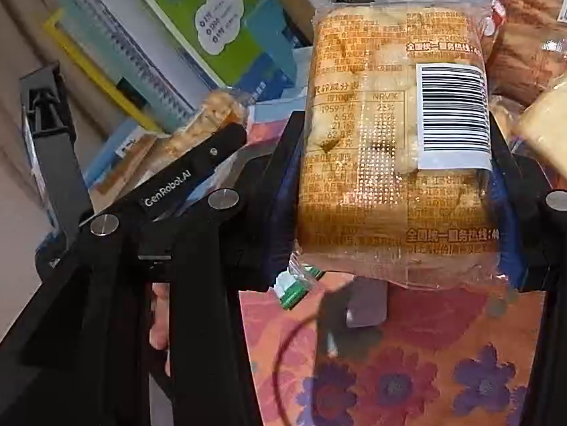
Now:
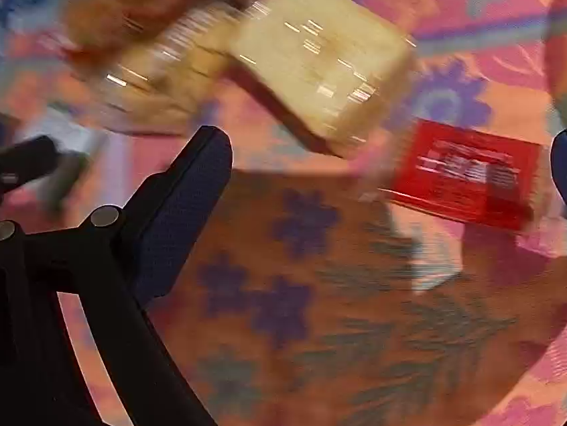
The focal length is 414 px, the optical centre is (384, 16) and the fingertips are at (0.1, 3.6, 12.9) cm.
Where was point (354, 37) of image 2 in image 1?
out of view
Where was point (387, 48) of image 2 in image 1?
out of view
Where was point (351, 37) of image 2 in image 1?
out of view
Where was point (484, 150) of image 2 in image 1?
out of view
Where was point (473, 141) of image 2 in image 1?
out of view
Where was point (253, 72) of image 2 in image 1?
[551, 163]
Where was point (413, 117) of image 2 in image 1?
out of view
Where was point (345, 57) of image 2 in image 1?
out of view
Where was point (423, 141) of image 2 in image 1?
out of view
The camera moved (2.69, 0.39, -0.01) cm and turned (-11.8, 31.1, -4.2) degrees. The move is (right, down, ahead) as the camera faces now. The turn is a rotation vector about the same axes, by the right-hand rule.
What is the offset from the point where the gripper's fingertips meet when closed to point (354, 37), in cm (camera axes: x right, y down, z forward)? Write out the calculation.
Match in image 1: out of view, so can't triangulate
Depth: about 16.7 cm
Right of the camera = (x - centre x) * depth / focal length = (354 - 384) * 16.7 / 414 = -1.2 cm
Down from the camera = (y - centre y) * depth / focal length = (37 - 16) * 16.7 / 414 = 0.8 cm
Offset = (right, down, depth) - fingertips = (-1.2, 0.8, 16.7) - (0.1, 3.6, 12.9) = (-1.3, -2.8, 3.8) cm
Is that point where the fingertips would close? no
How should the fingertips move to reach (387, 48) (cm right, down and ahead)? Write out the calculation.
Match in image 1: out of view, so can't triangulate
Depth: about 16.1 cm
Right of the camera = (x - centre x) * depth / focal length = (387 - 384) * 16.1 / 414 = 0.1 cm
Down from the camera = (y - centre y) * depth / focal length = (48 - 16) * 16.1 / 414 = 1.2 cm
Offset = (right, down, depth) - fingertips = (0.1, 1.2, 16.1) - (0.1, 3.6, 12.9) = (0.0, -2.4, 3.2) cm
Is that point where the fingertips would close? no
